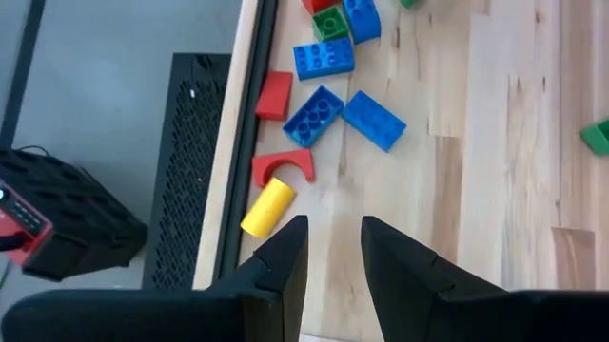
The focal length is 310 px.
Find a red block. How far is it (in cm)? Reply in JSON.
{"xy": [273, 101], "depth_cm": 33.3}
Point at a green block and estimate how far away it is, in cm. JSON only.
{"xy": [330, 28], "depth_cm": 33.8}
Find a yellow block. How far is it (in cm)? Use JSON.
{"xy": [276, 198], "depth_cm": 31.0}
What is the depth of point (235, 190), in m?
0.33
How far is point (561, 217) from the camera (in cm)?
31.0
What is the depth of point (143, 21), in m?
1.36
